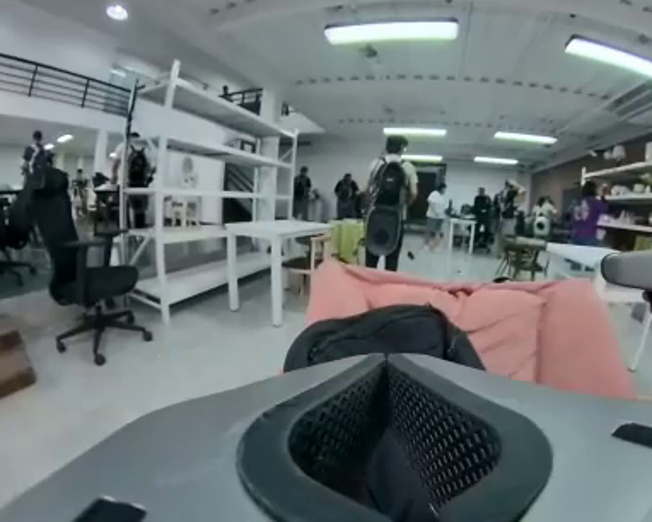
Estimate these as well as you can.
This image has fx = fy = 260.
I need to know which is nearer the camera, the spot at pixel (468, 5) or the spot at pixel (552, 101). spot at pixel (468, 5)
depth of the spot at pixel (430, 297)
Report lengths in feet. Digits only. 1.6
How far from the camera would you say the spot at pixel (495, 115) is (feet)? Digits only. 12.0
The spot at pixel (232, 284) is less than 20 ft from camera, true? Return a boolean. True
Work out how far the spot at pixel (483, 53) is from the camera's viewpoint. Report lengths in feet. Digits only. 6.7
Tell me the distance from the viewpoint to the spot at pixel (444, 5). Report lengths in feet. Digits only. 4.9
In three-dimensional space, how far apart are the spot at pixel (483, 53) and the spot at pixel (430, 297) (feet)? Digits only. 10.8
